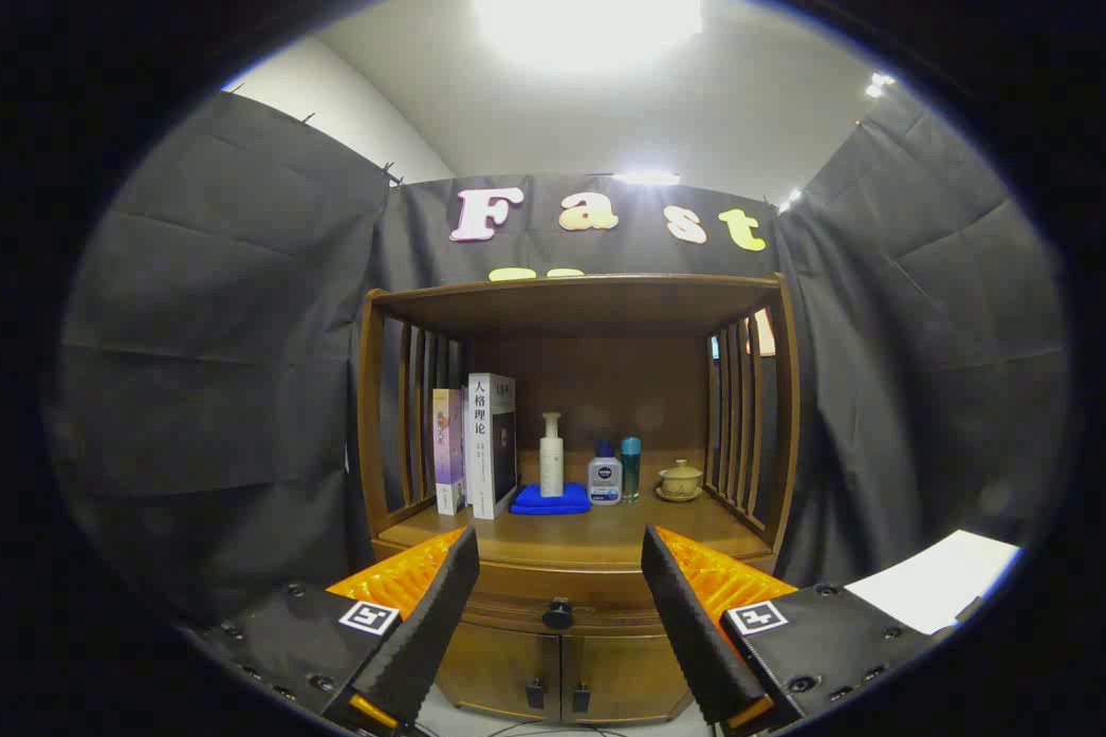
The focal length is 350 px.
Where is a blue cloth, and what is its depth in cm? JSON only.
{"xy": [571, 503], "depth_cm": 55.6}
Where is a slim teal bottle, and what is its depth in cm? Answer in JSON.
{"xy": [631, 445], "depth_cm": 60.4}
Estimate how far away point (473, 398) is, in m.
0.528
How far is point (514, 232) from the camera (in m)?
1.376
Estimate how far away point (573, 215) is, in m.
1.377
